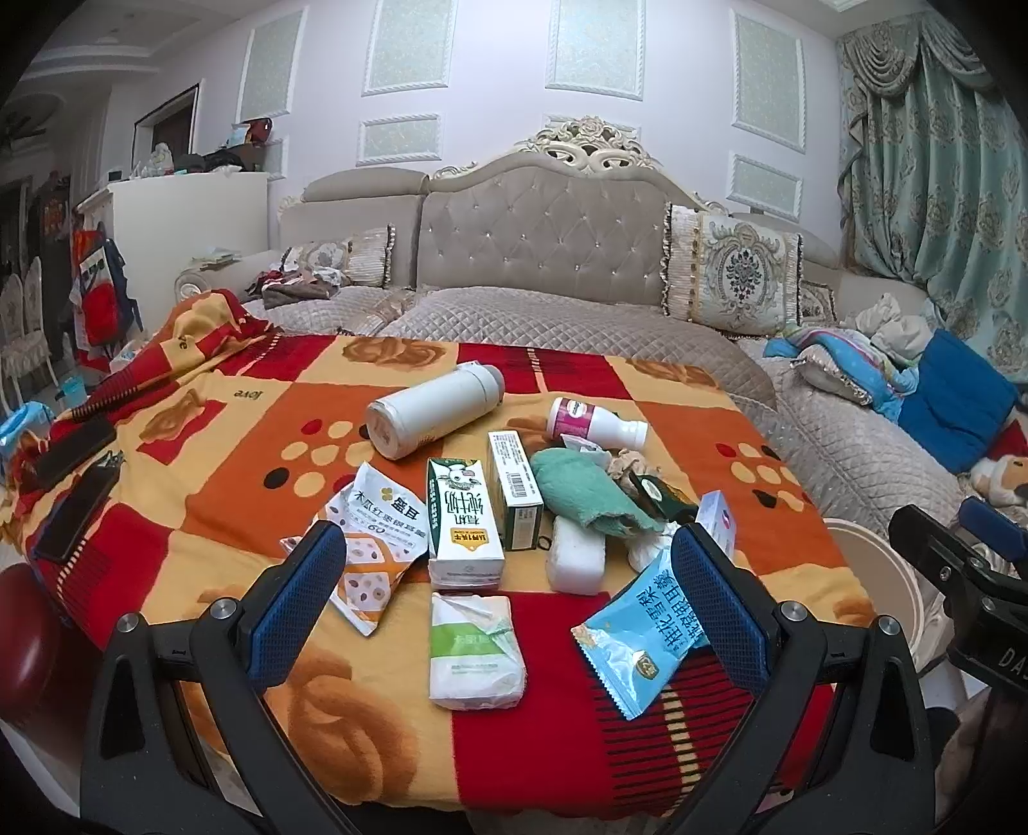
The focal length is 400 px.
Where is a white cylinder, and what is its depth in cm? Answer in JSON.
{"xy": [408, 419], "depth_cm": 37.6}
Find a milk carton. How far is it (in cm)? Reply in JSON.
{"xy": [466, 549], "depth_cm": 25.4}
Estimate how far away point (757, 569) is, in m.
0.28
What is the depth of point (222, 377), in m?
0.54
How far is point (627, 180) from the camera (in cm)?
152.1
